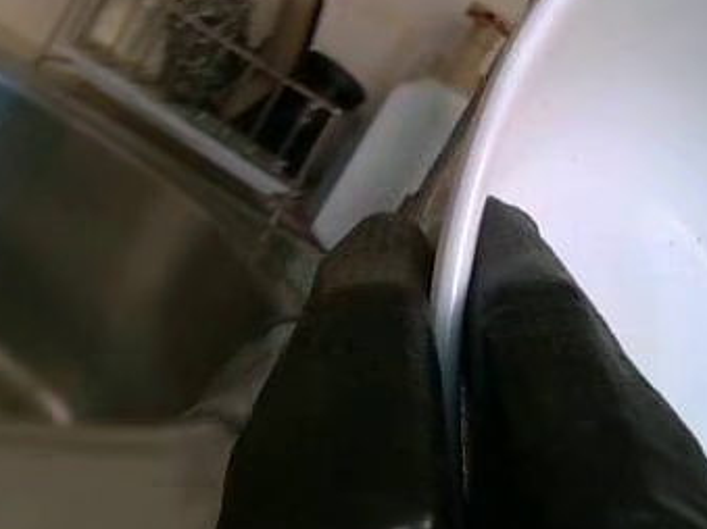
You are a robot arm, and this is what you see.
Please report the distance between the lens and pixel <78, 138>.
0.516 meters
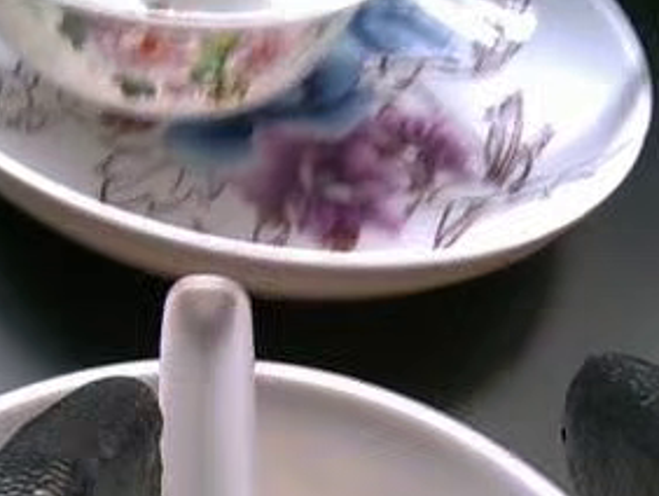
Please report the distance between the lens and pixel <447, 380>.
0.222 meters
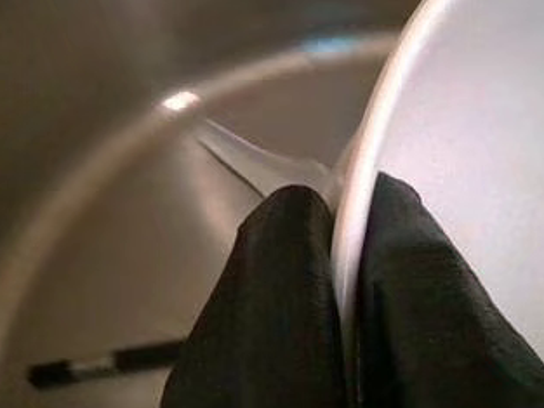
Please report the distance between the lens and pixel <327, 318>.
0.068 meters
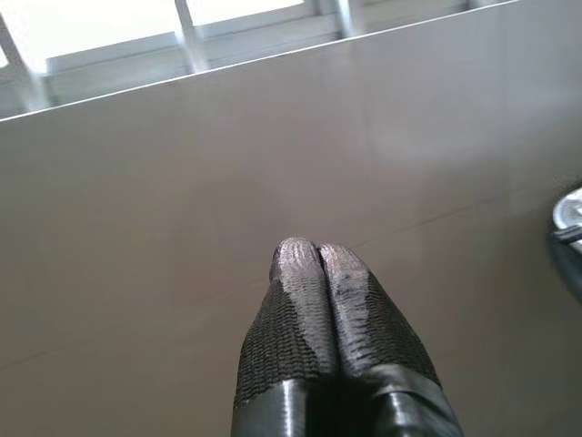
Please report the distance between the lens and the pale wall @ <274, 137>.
0.373 meters
